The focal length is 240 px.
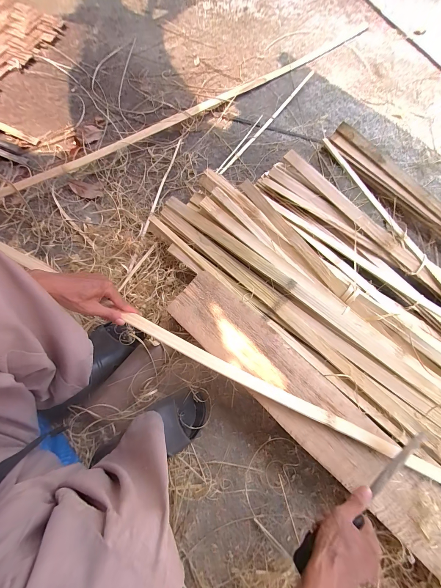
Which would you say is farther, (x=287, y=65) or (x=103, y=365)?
(x=287, y=65)

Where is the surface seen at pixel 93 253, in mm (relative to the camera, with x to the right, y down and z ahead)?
(-326, -104, 613)

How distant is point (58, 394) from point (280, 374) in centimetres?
40.0

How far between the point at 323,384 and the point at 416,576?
0.365 metres

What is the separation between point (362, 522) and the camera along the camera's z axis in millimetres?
370

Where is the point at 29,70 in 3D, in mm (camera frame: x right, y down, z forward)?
(-674, -791, 841)

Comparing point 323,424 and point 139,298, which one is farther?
point 139,298

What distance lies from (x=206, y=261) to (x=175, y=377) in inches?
11.23

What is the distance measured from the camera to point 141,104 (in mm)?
813

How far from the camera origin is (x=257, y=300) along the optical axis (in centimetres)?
54.7

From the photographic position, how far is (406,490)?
16.67 inches

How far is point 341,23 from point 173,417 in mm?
1508

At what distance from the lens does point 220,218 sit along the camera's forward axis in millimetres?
581

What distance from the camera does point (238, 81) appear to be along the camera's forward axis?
2.814 ft

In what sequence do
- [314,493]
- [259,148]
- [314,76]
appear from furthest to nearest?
[314,76]
[259,148]
[314,493]

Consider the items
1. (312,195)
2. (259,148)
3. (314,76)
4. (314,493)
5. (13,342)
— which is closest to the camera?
(13,342)

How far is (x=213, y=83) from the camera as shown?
2.752 ft

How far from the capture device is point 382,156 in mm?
677

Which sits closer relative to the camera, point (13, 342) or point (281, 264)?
point (13, 342)

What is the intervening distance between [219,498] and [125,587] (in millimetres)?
474

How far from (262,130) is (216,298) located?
25.04 inches

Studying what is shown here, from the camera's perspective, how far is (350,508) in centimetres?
36.4

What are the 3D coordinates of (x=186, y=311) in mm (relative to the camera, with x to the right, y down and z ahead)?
(-71, 38, 499)
